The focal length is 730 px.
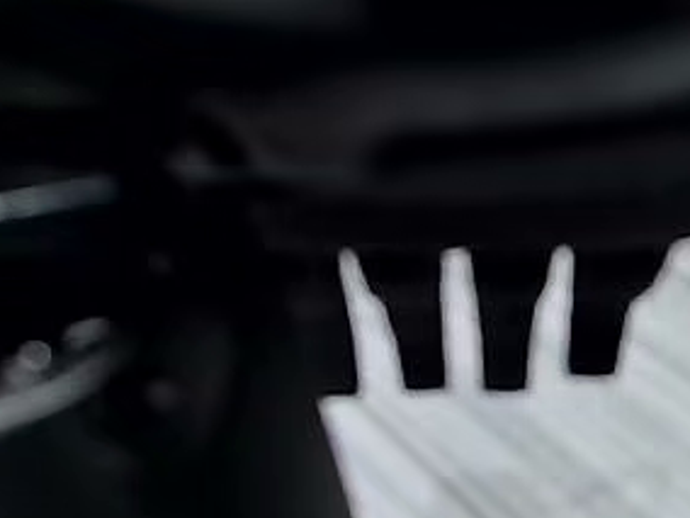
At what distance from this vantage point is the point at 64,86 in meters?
0.056

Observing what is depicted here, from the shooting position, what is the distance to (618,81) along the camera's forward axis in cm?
4.8

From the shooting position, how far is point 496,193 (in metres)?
0.060

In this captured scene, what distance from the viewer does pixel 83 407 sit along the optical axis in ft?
0.183

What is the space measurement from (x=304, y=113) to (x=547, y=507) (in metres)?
0.664

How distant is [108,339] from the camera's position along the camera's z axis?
5.9cm

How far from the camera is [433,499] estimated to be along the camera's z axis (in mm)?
686

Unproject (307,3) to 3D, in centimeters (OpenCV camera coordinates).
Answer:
(-0.2, -1.5, 4.9)

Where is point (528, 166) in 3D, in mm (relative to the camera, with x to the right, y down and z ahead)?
(14, -7, 57)

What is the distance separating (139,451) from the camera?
0.186 feet

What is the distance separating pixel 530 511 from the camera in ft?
2.125

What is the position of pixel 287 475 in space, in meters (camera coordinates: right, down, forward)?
(-0.005, 0.020, 0.069)

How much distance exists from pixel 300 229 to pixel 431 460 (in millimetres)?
676

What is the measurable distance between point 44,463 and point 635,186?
0.048 meters

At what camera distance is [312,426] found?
0.245 ft
